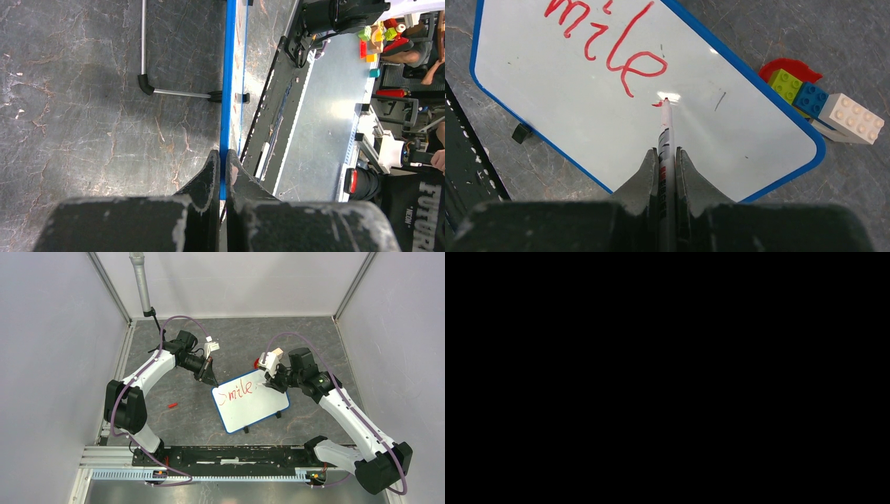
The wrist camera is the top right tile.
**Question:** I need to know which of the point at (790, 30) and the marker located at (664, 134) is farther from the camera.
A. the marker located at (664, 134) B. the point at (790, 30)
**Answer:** B

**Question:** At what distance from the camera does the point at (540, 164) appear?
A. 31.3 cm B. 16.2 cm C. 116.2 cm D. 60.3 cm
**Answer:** A

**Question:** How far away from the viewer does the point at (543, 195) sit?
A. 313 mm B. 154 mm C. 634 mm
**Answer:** A

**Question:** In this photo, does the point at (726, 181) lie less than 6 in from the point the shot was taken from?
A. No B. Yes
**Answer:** A

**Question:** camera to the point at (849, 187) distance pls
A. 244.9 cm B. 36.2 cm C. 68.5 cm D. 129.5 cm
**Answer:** B

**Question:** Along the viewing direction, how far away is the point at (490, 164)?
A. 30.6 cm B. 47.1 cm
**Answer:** A

